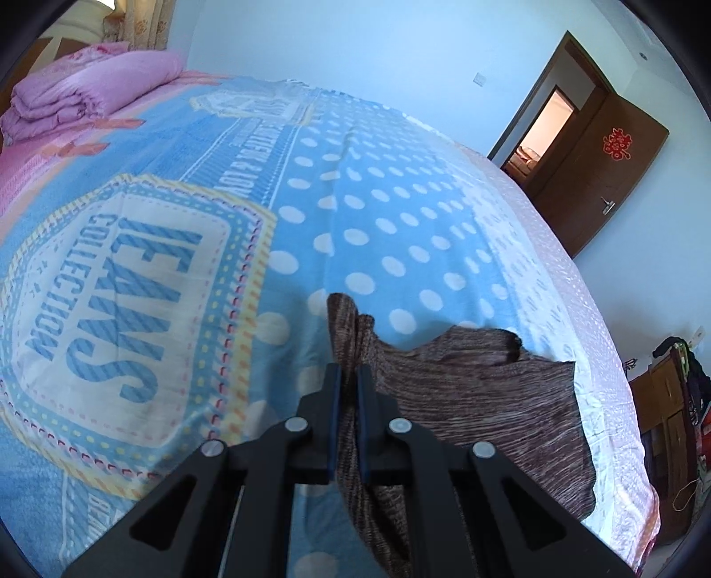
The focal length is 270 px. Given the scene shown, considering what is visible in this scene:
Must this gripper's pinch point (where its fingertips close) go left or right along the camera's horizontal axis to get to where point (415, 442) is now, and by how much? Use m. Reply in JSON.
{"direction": "right", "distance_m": 0.020}

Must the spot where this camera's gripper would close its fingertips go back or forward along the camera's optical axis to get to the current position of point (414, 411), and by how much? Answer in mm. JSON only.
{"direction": "forward", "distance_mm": 73}

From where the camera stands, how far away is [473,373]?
9.74 inches

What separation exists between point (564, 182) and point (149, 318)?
2.979 meters

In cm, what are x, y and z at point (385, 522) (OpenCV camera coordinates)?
(1.8, 10.1, 9.4)

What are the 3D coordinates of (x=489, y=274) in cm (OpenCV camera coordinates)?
(22.0, -4.4, 37.7)

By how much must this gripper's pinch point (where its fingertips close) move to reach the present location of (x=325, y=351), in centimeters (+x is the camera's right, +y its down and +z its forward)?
(-1.7, 0.5, 8.8)

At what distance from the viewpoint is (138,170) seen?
0.252 meters

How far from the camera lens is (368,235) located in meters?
0.331

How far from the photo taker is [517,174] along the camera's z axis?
3.671 meters

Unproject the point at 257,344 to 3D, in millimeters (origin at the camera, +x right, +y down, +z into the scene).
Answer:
(-69, 32, 200)

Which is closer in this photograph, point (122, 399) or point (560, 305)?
point (122, 399)

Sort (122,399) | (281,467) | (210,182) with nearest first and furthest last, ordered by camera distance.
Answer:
1. (281,467)
2. (122,399)
3. (210,182)

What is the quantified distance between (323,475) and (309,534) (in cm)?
12.5

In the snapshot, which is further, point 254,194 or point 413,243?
point 413,243

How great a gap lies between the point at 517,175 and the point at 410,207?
4803mm

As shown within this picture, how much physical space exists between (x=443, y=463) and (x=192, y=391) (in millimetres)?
169

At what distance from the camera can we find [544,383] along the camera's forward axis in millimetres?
266

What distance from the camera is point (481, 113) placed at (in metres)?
1.536

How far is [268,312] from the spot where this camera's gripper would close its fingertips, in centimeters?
11.3

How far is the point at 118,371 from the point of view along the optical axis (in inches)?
5.68

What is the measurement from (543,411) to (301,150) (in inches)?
20.41

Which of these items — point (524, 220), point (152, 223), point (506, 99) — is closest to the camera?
point (152, 223)

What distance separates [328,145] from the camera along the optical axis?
1.462ft

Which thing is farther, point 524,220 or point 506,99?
point 506,99

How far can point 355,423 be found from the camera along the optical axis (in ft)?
0.380

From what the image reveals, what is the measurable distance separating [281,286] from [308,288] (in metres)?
0.026
